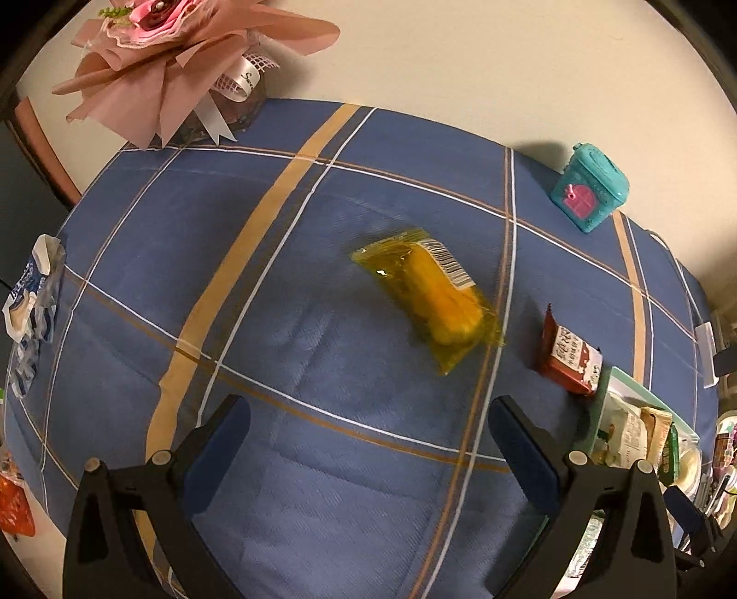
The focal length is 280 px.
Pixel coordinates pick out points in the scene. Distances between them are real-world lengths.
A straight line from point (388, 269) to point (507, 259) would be 12 centimetres long.
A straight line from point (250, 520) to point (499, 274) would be 28 centimetres long.
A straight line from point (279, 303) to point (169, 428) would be 14 centimetres long.
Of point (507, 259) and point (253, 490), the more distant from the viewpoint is point (507, 259).
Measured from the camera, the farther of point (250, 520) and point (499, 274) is point (499, 274).
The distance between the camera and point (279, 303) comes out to 21 centimetres.
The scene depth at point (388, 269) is 19 centimetres.
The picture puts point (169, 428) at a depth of 17 centimetres.
